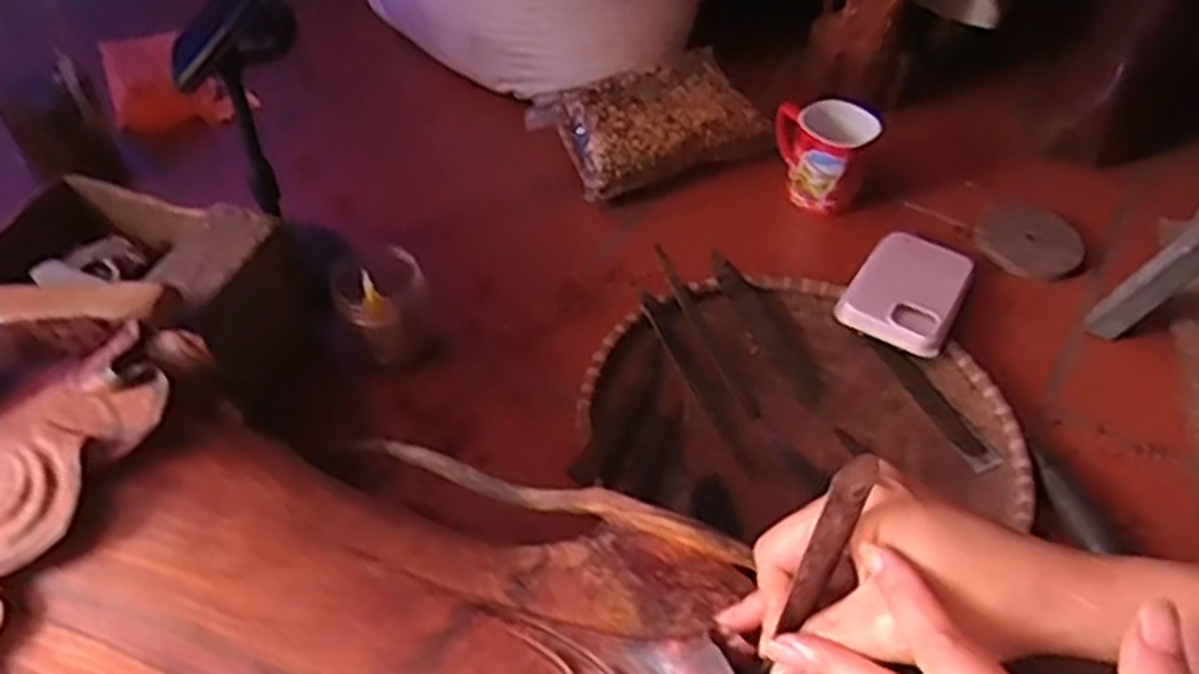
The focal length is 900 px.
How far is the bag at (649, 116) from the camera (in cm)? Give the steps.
Opposite edges: (526, 111), (771, 147)
Real size ≈ 25.8 cm
Apparent size = √((771 − 526)² + (147 − 111)²) = 248 px
Depth = focal length × real size / apparent size = 900 × 25.8 / 248 = 93.6 cm
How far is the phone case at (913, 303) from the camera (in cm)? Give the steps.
Opposite edges: (857, 271), (957, 314)
Real size ≈ 9.7 cm
Apparent size = √((957 − 857)² + (314 − 271)²) = 109 px
Depth = focal length × real size / apparent size = 900 × 9.7 / 109 = 80.1 cm
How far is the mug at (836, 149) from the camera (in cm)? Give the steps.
Opposite edges: (829, 98), (829, 213)
Real size ≈ 11.5 cm
Apparent size = 213 − 98 = 115 px
Depth = focal length × real size / apparent size = 900 × 11.5 / 115 = 90.0 cm
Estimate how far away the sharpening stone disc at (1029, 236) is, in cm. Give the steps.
Opposite edges: (973, 227), (1084, 259)
Real size ≈ 11.2 cm
Apparent size = √((1084 − 973)² + (259 − 227)²) = 116 px
Depth = focal length × real size / apparent size = 900 × 11.2 / 116 = 86.9 cm
